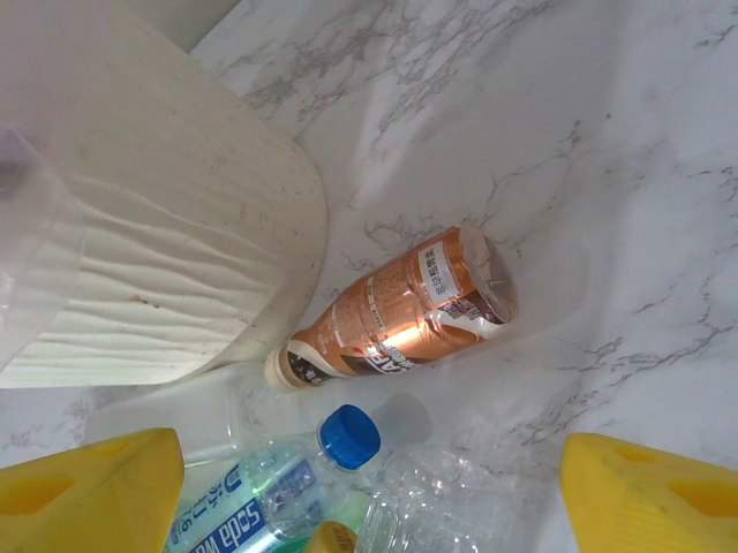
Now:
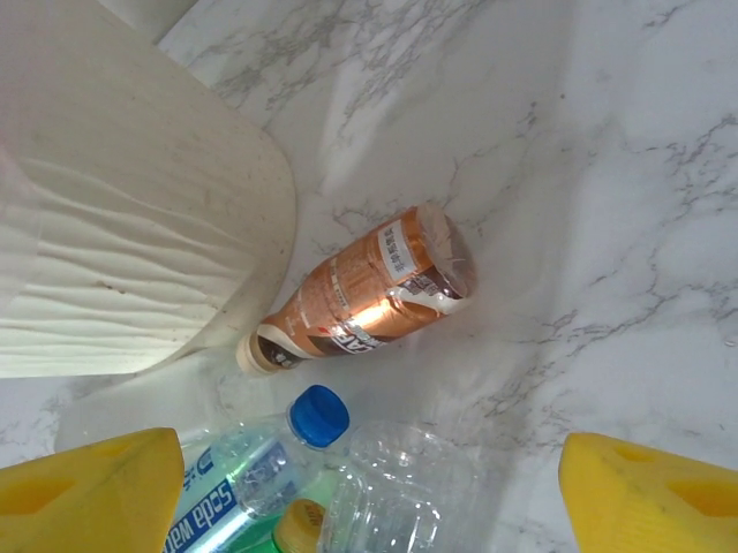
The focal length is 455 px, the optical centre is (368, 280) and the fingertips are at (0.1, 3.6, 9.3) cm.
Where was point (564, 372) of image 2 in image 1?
[608, 402]
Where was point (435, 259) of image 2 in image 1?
[477, 283]
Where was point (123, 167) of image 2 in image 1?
[163, 182]
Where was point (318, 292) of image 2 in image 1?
[354, 311]
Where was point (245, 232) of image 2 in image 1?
[277, 246]
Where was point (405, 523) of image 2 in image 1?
out of view
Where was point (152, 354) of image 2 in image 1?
[181, 367]
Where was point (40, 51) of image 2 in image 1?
[90, 67]
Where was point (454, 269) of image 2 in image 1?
[495, 291]
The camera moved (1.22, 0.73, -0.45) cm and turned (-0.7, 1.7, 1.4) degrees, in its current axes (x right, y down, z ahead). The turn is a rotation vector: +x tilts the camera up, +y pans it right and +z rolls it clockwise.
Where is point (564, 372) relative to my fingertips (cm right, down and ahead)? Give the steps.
In image 1: (608, 402)
Lens distortion: small
Without the rotation = (608, 402) rotated by (0.7, -1.7, -1.4) degrees = (593, 389)
Shift in x = 593 - 564 = 29 px
Pixels from centre = 593 - 368 = 225 px
Depth = (focal length * move right - pixels from centre * move ahead) / shift = (455 * 1.22 - 225 * (-0.45)) / 29 = (555.1 - (-101.25)) / 29 = 656.35 / 29 = 22.6 cm
Right of the camera = (x - centre x) * depth / focal length = (564 - 368) * 22.6 / 455 = 9.7 cm
Down from the camera = (y - centre y) * depth / focal length = (372 - 280) * 22.6 / 455 = 4.6 cm
Offset = (right, down, depth) - fingertips = (9.7, 4.6, 22.6) - (0.1, 3.6, 9.3) = (9.6, 1.0, 13.3) cm
Between the fingers? no
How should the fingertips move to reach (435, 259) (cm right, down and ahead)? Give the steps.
In image 1: (477, 283)
Lens distortion: small
Without the rotation = (477, 283) rotated by (0.7, -1.7, -1.4) degrees = (463, 275)
Shift in x = 463 - 435 = 28 px
Pixels from centre = 463 - 368 = 95 px
Depth = (focal length * move right - pixels from centre * move ahead) / shift = (455 * 1.22 - 95 * (-0.45)) / 28 = (555.1 - (-42.75)) / 28 = 597.85 / 28 = 21.4 cm
Right of the camera = (x - centre x) * depth / focal length = (435 - 368) * 21.4 / 455 = 3.2 cm
Down from the camera = (y - centre y) * depth / focal length = (259 - 280) * 21.4 / 455 = -1.0 cm
Offset = (right, down, depth) - fingertips = (3.2, -1.0, 21.4) - (0.1, 3.6, 9.3) = (3.1, -4.6, 12.1) cm
Between the fingers? no
